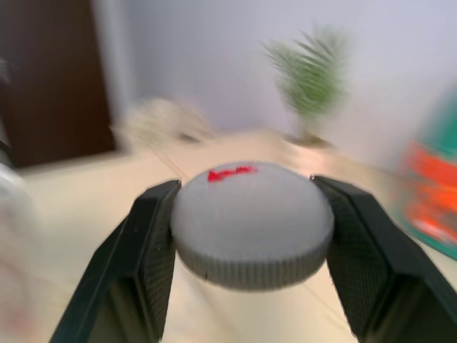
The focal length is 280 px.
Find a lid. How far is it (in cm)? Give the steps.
Location: (251, 222)
Edges: (171, 226), (333, 226)
Span in pixels = 333 − 171 = 162 px
Physical span ≈ 4.5 cm
Distance from the camera = focal length × physical span ÷ span in pixels = 280 × 4.5 ÷ 162 = 7.8 cm
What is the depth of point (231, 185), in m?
0.09
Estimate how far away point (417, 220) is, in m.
0.42
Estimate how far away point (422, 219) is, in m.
0.42
